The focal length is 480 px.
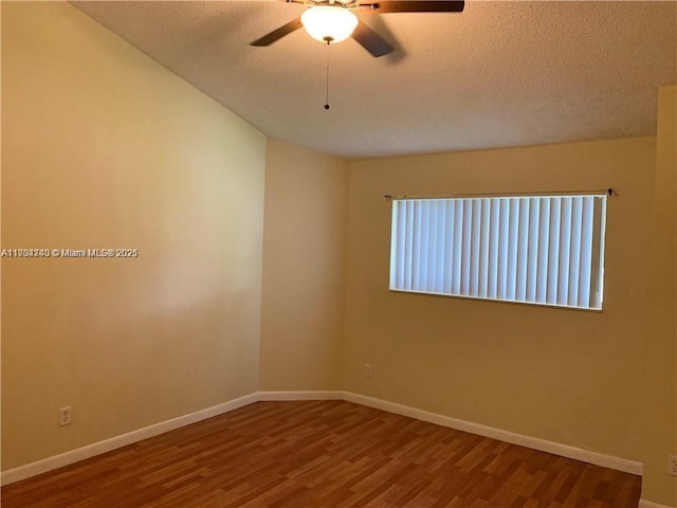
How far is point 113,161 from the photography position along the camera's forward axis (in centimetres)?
324

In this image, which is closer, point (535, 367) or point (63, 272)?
point (63, 272)

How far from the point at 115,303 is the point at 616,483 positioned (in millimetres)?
3572

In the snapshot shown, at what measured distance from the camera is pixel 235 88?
358cm

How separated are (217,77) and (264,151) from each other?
1.02 meters

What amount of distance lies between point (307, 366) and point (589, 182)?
2.92 meters

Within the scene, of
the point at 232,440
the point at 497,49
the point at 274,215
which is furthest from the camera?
the point at 274,215

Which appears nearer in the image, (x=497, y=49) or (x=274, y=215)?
(x=497, y=49)

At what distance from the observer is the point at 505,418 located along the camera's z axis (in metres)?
3.81

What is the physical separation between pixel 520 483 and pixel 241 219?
2.96 m

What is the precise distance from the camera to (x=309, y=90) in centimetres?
334

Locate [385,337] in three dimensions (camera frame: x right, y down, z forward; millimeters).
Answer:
(446, 787, 4504)

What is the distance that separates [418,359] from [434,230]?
117cm

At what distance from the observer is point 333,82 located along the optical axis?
10.3ft

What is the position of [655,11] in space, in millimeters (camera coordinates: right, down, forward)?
(1367, -1048, 2051)

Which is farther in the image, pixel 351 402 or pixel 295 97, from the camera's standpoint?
pixel 351 402

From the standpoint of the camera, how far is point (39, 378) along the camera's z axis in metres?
2.89

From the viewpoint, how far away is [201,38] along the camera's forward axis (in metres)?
2.98

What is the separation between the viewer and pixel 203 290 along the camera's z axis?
3938 mm

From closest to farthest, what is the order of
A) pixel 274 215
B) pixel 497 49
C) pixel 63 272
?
pixel 497 49
pixel 63 272
pixel 274 215

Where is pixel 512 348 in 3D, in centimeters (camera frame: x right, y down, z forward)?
(138, 75, 378)

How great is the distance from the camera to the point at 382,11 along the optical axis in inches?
77.8

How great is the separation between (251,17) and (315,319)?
2.81m
